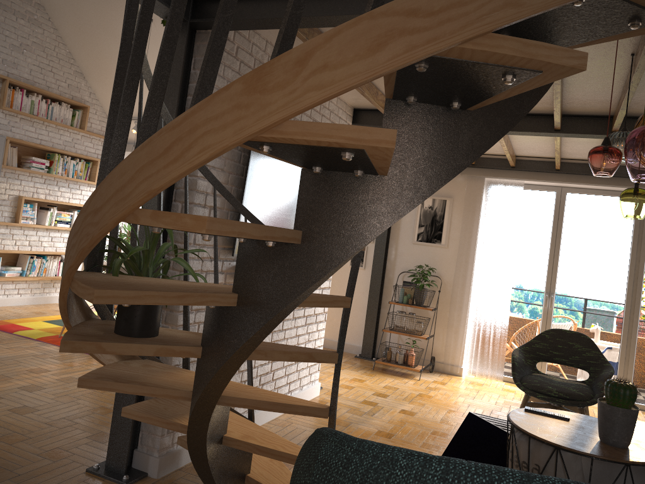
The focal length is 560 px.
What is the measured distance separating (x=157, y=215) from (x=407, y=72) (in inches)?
27.5

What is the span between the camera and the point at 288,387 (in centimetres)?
425

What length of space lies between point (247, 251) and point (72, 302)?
0.71 metres

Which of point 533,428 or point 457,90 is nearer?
point 457,90

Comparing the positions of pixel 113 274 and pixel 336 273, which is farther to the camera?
pixel 336 273

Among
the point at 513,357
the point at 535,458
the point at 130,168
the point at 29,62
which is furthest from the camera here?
the point at 29,62

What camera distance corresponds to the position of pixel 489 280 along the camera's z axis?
20.1 ft

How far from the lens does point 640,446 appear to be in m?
2.43

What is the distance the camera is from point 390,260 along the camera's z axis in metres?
6.70

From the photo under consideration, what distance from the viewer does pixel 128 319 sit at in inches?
78.9

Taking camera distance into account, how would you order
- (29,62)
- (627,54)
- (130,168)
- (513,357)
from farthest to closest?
1. (29,62)
2. (513,357)
3. (627,54)
4. (130,168)

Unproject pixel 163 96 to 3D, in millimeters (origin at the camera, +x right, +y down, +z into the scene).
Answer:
(-430, -330, 1508)

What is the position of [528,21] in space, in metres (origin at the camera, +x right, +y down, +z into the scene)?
(0.56, -0.53, 1.51)

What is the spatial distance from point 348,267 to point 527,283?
2.09m

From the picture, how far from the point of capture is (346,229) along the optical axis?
163 cm

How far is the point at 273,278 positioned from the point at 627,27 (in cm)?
120

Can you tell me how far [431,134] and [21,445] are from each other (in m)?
2.82

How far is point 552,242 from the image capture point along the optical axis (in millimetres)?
6219

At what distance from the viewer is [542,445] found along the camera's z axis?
238 cm

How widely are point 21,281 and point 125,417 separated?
512 centimetres

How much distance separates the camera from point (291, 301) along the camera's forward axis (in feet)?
5.48

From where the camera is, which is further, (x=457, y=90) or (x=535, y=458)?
(x=535, y=458)

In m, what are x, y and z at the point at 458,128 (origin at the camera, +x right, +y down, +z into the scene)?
(0.40, -0.26, 1.64)
